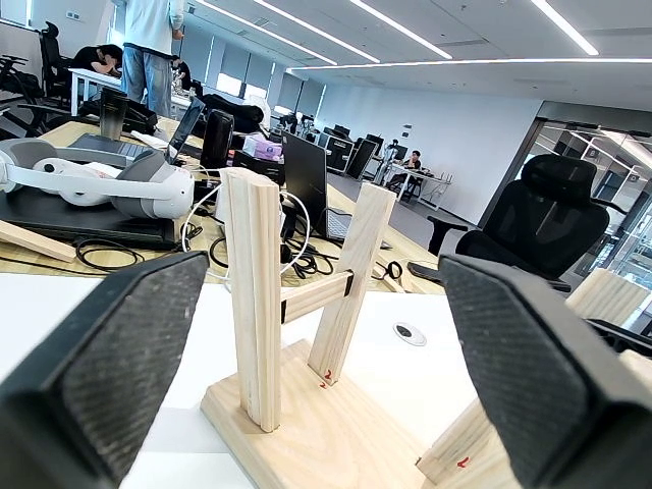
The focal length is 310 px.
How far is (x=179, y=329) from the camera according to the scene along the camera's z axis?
3.21 inches

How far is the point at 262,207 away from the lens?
15.9 centimetres

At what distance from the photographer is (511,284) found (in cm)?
6.6

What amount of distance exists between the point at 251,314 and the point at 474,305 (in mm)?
141

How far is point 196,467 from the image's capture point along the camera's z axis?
0.24m

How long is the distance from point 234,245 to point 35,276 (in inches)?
13.73

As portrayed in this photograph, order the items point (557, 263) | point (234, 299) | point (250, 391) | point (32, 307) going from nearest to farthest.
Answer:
point (234, 299) < point (250, 391) < point (32, 307) < point (557, 263)

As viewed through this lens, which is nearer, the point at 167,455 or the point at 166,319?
the point at 166,319

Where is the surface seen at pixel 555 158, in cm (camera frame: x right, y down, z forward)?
(96.2, -38.7, 128.5)

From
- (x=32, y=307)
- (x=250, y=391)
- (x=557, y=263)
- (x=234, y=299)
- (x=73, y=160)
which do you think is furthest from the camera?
(x=557, y=263)

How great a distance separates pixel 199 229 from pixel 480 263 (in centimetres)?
62.1

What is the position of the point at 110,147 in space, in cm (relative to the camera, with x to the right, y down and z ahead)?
(-67.0, -32.8, 97.3)

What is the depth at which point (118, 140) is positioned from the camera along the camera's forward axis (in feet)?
3.59

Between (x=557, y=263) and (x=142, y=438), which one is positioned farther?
(x=557, y=263)

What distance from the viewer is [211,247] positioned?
1.927ft

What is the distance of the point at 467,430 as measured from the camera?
0.775 feet

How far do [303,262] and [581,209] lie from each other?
122.3 centimetres

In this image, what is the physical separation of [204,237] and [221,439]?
418mm

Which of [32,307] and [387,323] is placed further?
[387,323]

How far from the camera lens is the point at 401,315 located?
1.911 ft

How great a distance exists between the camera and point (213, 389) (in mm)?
281

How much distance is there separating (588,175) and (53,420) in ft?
4.91

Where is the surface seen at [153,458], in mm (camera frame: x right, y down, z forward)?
(-132, 160, 239)
